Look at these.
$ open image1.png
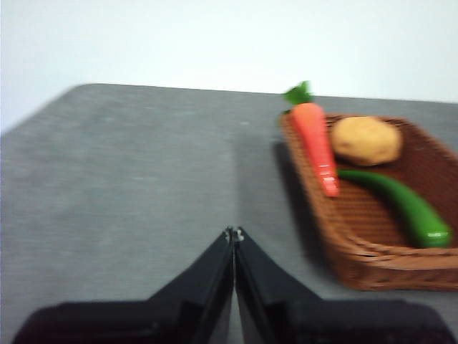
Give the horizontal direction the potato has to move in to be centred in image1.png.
left
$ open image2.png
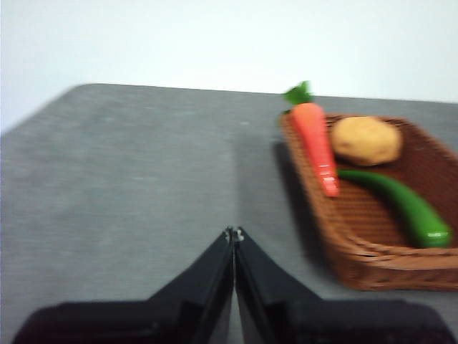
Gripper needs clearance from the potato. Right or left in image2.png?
left
